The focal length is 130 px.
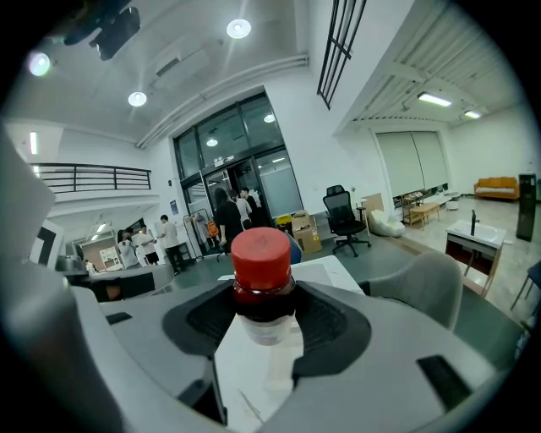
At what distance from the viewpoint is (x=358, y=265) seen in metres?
1.49

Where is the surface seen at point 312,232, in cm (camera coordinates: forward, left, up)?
(224.6, -81.2, -23.0)

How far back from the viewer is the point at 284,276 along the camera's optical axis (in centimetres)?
10.7

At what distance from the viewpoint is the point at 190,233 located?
11.972 ft

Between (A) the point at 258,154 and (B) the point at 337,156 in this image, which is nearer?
(B) the point at 337,156

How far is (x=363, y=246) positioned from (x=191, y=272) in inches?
154.12

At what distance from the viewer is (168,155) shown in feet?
10.75

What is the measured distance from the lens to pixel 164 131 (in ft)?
9.75

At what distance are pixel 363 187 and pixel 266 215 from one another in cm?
257.0

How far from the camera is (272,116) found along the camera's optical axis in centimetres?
297.1

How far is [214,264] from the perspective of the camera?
322.5 cm

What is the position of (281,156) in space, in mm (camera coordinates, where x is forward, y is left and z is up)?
(3105, -368, 1651)

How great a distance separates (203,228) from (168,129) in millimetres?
3585

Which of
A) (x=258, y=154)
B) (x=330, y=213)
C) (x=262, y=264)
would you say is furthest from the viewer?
(x=258, y=154)

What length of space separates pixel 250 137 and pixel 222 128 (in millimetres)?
995

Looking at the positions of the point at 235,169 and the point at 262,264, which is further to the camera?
the point at 235,169

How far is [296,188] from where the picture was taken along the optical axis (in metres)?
3.15

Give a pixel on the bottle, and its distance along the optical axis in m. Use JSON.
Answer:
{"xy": [262, 269], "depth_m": 0.103}
